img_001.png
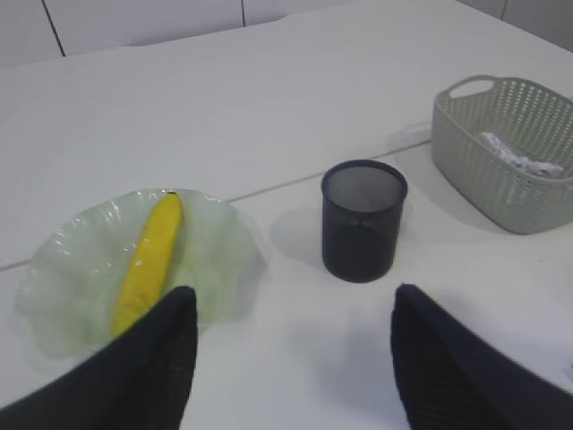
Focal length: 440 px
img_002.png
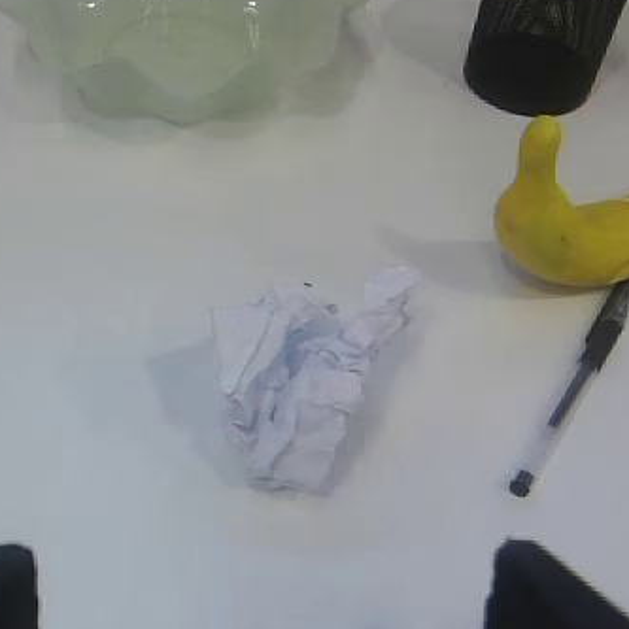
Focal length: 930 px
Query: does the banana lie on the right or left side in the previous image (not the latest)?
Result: left
